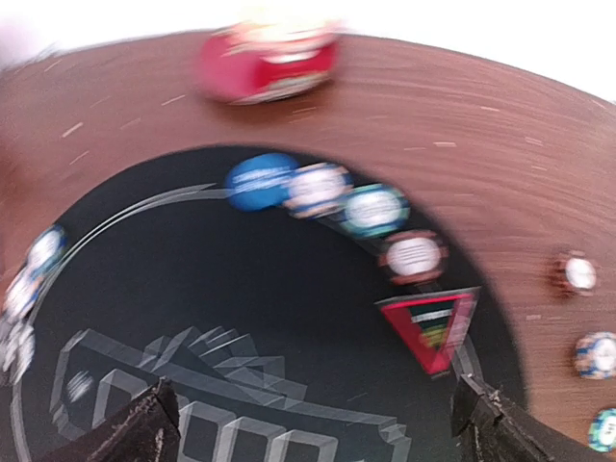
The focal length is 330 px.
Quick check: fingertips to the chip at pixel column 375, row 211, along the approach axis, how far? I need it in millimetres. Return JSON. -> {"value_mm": 159}
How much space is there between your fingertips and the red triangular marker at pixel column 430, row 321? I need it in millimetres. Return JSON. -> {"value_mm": 149}
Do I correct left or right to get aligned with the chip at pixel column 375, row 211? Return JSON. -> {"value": "right"}
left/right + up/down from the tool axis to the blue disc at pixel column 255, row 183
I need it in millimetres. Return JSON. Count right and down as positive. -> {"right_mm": -48, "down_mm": -17}
